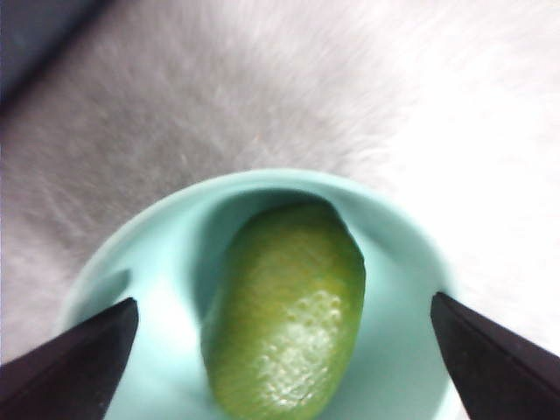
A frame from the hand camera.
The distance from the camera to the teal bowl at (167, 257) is 16 cm.
